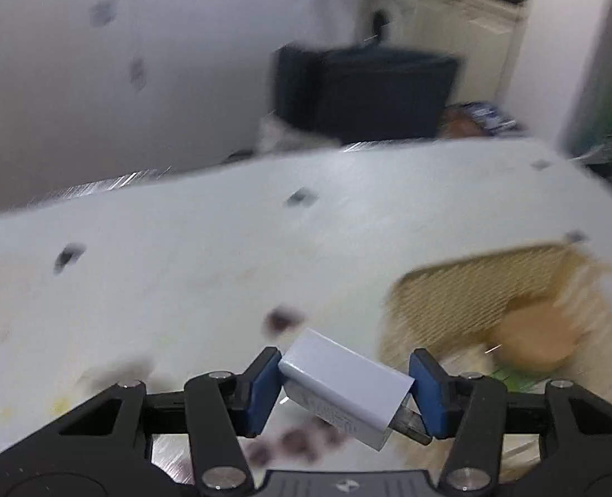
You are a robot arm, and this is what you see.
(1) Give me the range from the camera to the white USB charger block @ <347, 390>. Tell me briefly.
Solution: The depth is 13.1cm.
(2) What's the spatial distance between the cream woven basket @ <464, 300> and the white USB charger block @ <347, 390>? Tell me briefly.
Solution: They're about 17.9cm apart.
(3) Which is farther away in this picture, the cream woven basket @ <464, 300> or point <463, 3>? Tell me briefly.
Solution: The farther one is point <463, 3>.
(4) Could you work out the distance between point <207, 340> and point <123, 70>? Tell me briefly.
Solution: I'd say 86.5cm.
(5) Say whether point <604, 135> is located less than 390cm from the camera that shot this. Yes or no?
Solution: yes
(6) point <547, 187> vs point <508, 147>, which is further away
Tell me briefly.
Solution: It's point <508, 147>.
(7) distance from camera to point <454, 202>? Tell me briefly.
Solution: Somewhere near 48.9cm.
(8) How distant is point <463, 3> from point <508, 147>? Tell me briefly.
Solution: It's about 182.3cm.
